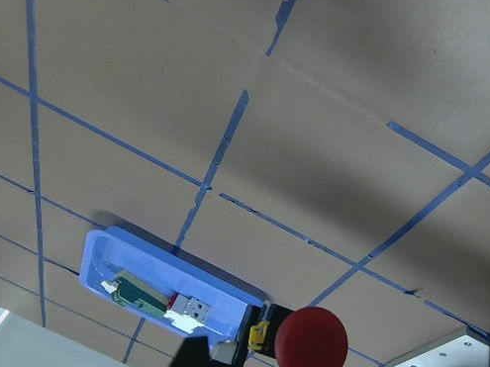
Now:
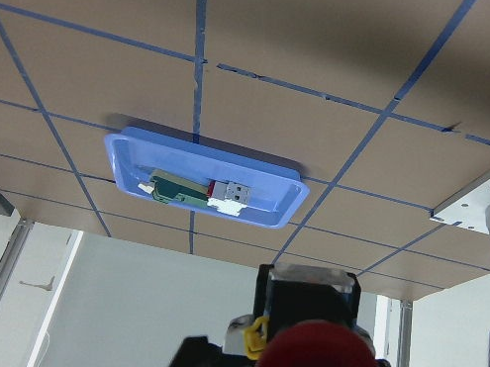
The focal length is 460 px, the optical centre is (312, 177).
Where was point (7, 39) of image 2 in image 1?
[35, 128]
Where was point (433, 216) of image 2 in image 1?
out of view
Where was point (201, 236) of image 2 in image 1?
[142, 346]
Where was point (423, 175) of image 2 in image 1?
[380, 329]
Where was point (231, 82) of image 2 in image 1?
[226, 210]
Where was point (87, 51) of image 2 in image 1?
[105, 156]
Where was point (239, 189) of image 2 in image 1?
[199, 306]
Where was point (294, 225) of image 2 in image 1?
hidden
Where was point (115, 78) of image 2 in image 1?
[121, 183]
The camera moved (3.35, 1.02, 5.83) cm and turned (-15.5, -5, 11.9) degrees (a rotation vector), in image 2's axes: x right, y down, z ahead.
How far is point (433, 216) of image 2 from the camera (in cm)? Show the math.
In image 1: out of view, so can't triangulate
Depth ≈ 83.0 cm
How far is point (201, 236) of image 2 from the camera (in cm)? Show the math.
In image 1: (142, 346)
Lens distortion: small
Corrected for the turn = (142, 346) rotated by (15.5, 5, -11.9) degrees = (218, 237)
Shift in x = 218 − 201 = 17 px
Pixels from centre = 218 − 312 = -94 px
Depth = (focal length × move right − pixels from centre × move ahead) ÷ shift = (460 × 3.35 − (-94) × 5.83) ÷ 17 = (1541 − (-548.02)) ÷ 17 = 2089.02 ÷ 17 = 122.9 cm
